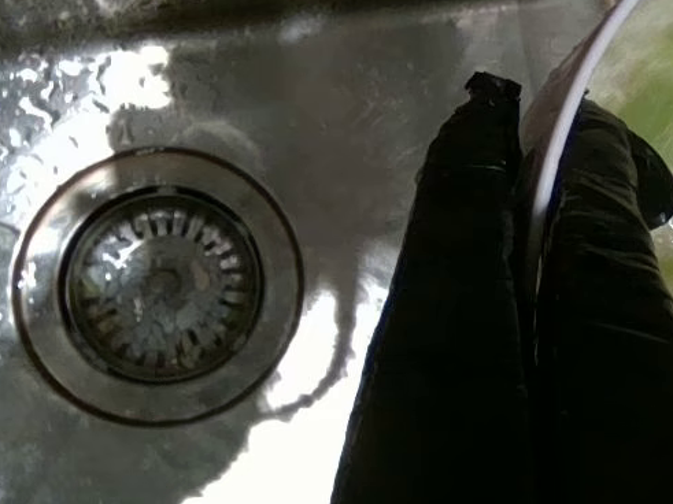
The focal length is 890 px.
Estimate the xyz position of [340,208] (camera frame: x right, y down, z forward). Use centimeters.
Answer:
(0.3, -1.9, 39.5)

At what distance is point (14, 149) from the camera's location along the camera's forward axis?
0.378 metres

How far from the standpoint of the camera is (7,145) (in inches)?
14.86

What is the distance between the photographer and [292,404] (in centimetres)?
39.6

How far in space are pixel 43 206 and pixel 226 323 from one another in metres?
0.090

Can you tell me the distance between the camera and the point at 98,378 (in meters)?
0.389

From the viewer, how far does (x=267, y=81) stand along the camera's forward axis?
38.9 cm

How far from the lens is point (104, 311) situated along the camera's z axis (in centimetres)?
38.9

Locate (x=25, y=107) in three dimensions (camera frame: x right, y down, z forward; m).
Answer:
(-0.126, -0.060, 0.377)

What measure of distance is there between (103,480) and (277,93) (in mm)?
178

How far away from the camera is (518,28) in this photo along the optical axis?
39.8cm

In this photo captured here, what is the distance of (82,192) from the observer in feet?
1.259

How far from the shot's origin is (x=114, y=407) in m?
0.389

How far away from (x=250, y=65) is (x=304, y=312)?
0.110 meters

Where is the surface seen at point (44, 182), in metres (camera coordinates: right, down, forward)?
(-0.119, -0.029, 0.381)

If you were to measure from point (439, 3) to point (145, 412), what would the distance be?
218mm
